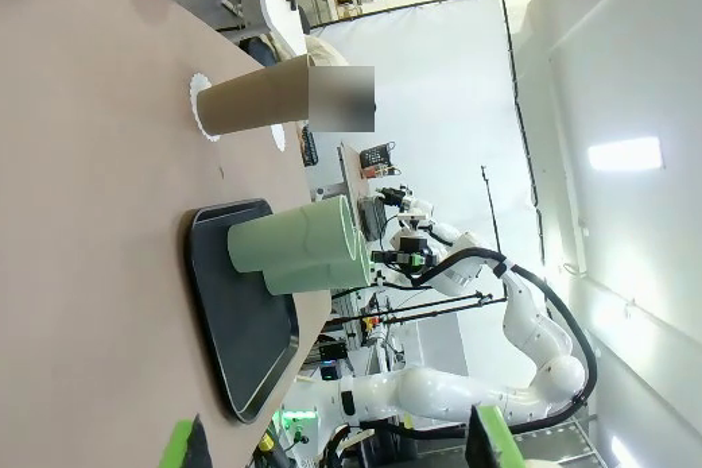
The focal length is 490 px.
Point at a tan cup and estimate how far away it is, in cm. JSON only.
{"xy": [270, 95], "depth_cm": 57.8}
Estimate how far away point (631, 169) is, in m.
2.862
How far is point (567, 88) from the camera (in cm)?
364.5
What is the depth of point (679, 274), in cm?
244.0
